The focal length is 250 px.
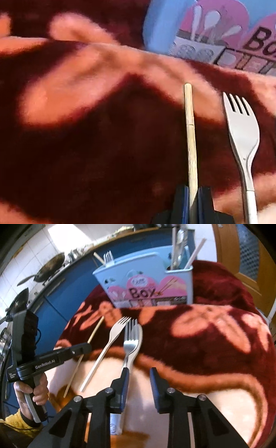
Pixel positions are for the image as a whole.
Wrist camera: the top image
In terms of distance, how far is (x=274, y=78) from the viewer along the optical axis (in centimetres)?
21.1

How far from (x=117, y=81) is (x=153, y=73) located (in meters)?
0.03

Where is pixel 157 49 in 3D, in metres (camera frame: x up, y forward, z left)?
(0.051, 0.199, -0.014)

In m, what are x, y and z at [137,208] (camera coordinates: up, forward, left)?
(-0.048, 0.119, 0.002)

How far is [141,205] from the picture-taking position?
12.1cm

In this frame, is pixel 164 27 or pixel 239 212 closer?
pixel 239 212

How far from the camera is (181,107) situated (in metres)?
0.16

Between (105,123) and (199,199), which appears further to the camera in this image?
(105,123)

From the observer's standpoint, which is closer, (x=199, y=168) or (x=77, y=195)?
(x=77, y=195)

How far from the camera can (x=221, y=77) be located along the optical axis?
19.0cm

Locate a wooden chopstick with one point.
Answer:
(189,135)

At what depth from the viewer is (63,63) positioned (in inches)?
6.32

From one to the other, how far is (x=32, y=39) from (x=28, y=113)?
6.5 cm

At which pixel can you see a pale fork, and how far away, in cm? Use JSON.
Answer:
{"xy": [243, 135], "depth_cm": 15.2}

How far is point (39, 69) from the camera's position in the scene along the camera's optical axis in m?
0.15

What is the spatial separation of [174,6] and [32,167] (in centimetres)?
13.7

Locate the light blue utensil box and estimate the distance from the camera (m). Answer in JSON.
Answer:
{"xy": [253, 15], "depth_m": 0.159}

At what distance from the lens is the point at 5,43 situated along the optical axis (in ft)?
0.53

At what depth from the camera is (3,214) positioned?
4.02 inches

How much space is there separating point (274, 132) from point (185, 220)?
0.12 meters
